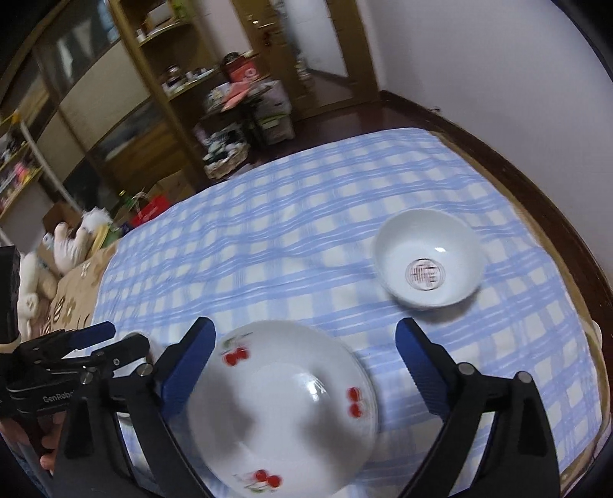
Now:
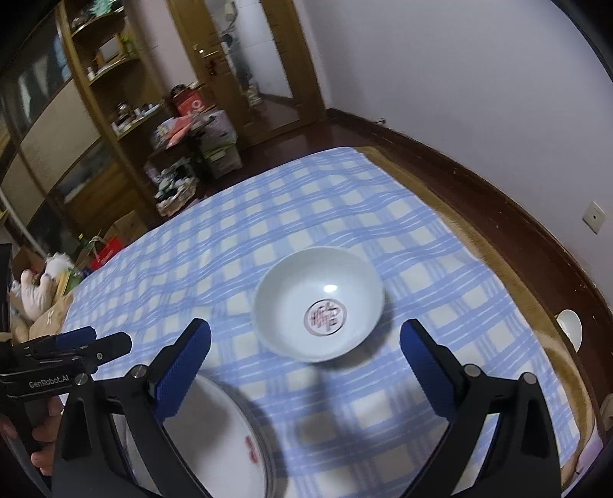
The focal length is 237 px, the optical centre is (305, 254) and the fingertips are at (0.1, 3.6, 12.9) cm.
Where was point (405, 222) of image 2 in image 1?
[482, 203]
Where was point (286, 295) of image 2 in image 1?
[391, 250]
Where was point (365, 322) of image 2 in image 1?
[464, 283]
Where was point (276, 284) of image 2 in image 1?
[385, 238]
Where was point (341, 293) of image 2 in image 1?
[442, 254]
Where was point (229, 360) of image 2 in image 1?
[326, 311]
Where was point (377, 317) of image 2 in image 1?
[477, 279]
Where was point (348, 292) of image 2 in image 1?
[449, 253]
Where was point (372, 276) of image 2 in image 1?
[474, 242]
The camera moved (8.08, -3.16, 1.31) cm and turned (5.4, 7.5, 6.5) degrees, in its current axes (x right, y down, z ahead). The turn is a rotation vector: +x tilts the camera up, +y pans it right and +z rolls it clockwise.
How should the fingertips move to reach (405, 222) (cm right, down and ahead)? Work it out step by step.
Same point in image 1: (482, 203)
Lens distortion: too large to triangulate
Depth by eye ≈ 29.8 cm
Right of the camera ≈ 13.6 cm
Down from the camera ≈ -4.2 cm
From the fingertips = (right, down, depth) − fingertips = (13.6, -4.2, 29.8) − (0.1, 3.6, 12.9) = (13.5, -7.8, 16.9) cm
Between the fingers? no
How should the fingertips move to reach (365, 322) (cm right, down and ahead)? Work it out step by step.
Same point in image 1: (464, 283)
Lens distortion: too large to triangulate
Depth by eye ≈ 19.8 cm
Right of the camera ≈ 5.3 cm
Down from the camera ≈ 6.1 cm
From the fingertips = (right, down, depth) − fingertips = (5.3, 6.1, 19.8) − (0.1, 3.6, 12.9) = (5.2, 2.5, 6.9) cm
Between the fingers? no
